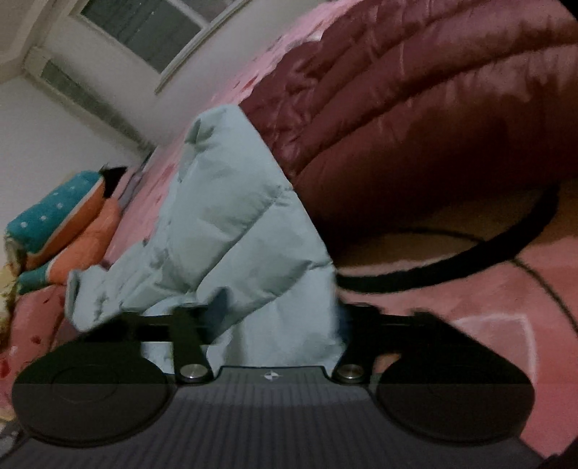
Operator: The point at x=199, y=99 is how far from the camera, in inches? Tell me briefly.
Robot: In this image, the depth of the point at x=199, y=99 is roughly 81.1 inches.
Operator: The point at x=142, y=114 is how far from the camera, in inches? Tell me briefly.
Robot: In this image, the depth of the point at x=142, y=114 is roughly 81.1 inches.
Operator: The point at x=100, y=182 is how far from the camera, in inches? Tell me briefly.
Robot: In this image, the depth of the point at x=100, y=182 is roughly 42.0 inches.
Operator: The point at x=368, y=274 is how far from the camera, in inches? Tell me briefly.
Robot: In this image, the depth of the point at x=368, y=274 is roughly 6.0 inches.
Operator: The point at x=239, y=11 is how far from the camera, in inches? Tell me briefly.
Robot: In this image, the depth of the point at x=239, y=11 is roughly 61.3 inches.
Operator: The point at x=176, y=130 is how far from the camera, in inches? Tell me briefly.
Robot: In this image, the depth of the point at x=176, y=130 is roughly 87.9 inches.
